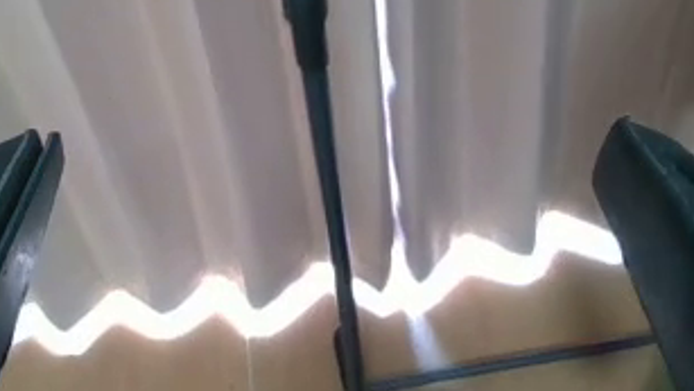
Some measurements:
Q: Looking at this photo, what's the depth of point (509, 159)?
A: 1020mm
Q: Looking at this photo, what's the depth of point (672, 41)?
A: 912mm
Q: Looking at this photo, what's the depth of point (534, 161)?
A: 1020mm
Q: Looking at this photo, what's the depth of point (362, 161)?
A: 981mm
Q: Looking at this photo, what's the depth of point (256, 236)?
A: 1048mm
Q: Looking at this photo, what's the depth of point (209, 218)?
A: 1025mm
